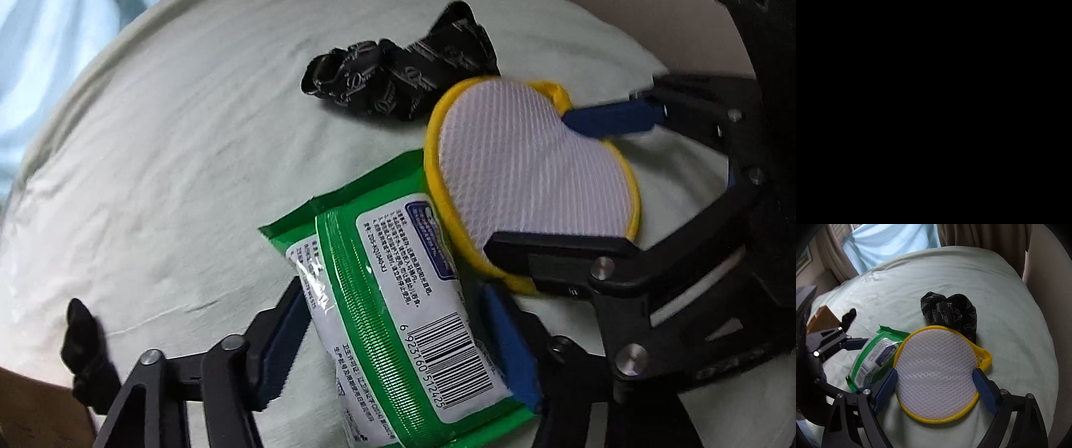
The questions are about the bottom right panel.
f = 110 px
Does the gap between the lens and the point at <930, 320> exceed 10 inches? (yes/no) No.
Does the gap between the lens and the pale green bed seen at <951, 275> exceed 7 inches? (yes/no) Yes.
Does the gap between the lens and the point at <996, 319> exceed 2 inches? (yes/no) Yes.
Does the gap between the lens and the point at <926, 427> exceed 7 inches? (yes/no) No.
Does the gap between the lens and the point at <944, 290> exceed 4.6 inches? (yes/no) Yes.
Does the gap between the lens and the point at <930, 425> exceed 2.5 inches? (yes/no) Yes.
